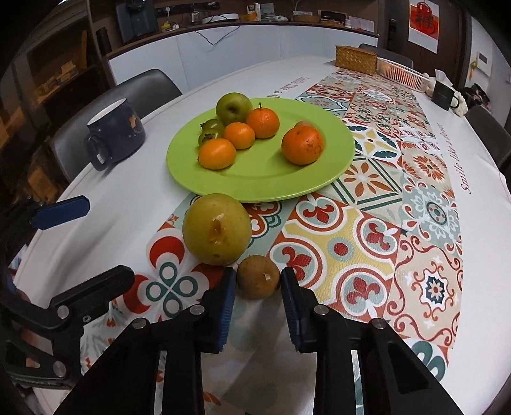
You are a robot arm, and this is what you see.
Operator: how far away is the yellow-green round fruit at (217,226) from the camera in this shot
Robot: I'd say 0.112 m.
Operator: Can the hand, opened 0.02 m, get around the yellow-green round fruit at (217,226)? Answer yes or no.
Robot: no
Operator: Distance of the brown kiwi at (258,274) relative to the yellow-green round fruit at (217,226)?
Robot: That's roughly 0.037 m.
